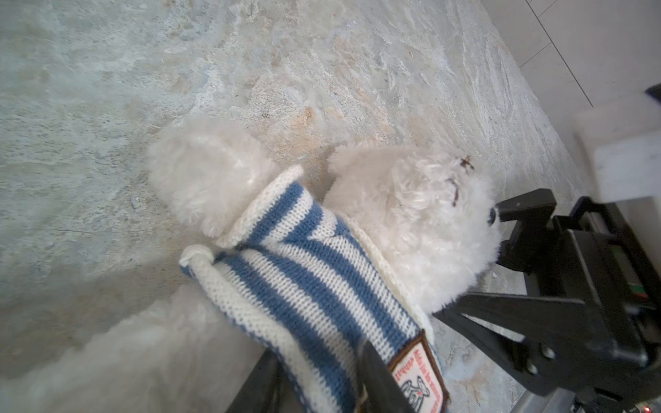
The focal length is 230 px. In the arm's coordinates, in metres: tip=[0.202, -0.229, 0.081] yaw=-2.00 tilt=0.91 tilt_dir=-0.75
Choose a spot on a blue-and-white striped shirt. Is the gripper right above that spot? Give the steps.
Blue-and-white striped shirt: pixel (304, 286)
Going straight down, the gripper lands at: (316, 353)
Error right in the picture ≈ -0.009 m
Error up in the picture ≈ 0.024 m
Picture right, in the arm's axes = (cos(yaw), sin(yaw)) = (cos(-2.00), sin(-2.00)) = (-0.416, -0.909)
Picture up, in the arm's axes = (-sin(yaw), cos(yaw)) = (0.909, -0.416)
Move = error right × picture right + error up × picture up = -0.009 × (-0.416, -0.909) + 0.024 × (0.909, -0.416) = (0.026, -0.002) m
New position = tip + move = (0.202, -0.229) + (0.026, -0.002) = (0.228, -0.231) m
Length of the move = √(0.026² + (-0.002)²) = 0.026 m
Lined up (within 0.02 m)? 0.026 ≥ 0.02, so no
